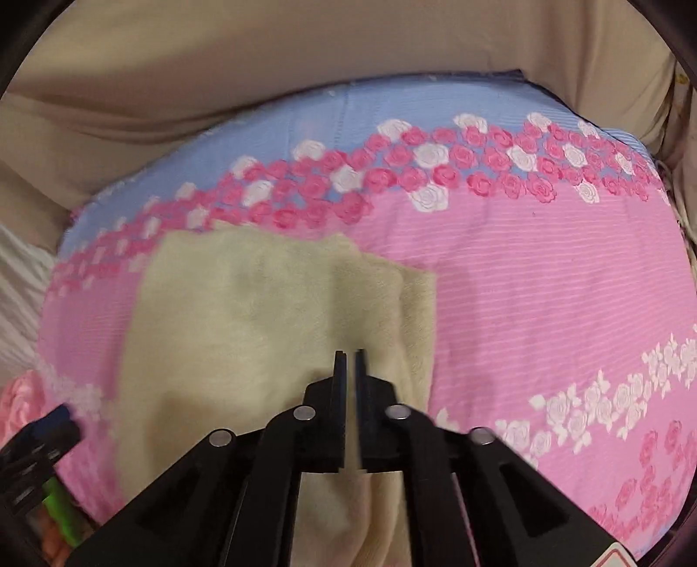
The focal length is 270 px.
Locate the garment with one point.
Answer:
(261, 330)

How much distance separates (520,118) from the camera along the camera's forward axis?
24.3 cm

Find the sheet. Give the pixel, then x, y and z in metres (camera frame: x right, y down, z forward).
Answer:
[544,305], at (0.162, 0.010, 0.185)

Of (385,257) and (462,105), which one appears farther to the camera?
(462,105)

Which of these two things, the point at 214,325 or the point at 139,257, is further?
the point at 139,257

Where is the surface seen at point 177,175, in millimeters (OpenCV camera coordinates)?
(-287, -195, 348)

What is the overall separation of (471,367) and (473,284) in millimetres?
67

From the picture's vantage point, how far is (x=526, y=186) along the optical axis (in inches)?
8.75

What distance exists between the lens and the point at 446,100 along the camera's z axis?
0.889ft

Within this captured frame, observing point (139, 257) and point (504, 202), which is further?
point (139, 257)

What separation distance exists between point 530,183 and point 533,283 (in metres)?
0.115

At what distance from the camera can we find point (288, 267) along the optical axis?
0.177 m

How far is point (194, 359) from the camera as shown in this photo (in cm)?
16.9

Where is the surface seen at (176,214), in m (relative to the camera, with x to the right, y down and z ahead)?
(-0.245, -0.112, 0.312)

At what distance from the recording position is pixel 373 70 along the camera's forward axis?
27.4 cm

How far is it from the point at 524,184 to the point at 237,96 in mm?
415

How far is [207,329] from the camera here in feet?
0.584

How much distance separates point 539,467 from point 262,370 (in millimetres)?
225

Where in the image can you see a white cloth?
(18, 305)

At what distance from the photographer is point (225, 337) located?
0.175m
